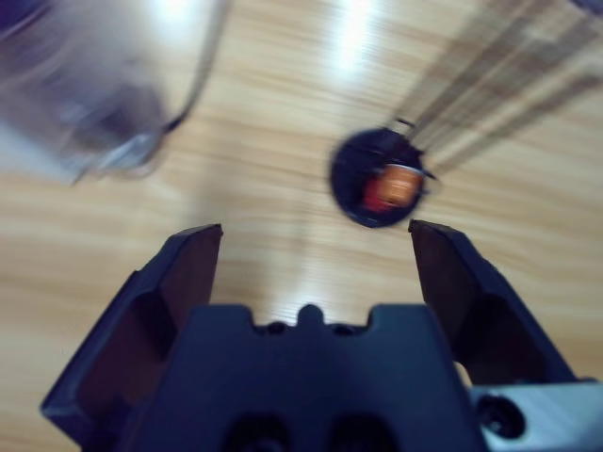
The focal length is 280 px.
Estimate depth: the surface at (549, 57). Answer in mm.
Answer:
About 370 mm from the camera.
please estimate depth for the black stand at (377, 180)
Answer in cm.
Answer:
Approximately 25.7 cm.
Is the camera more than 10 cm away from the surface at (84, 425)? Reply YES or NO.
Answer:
NO.
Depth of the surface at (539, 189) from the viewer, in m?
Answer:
0.337 m or so.
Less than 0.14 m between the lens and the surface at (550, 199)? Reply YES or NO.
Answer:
NO.
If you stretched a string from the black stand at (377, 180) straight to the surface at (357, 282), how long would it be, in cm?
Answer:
The distance is about 10.3 cm.
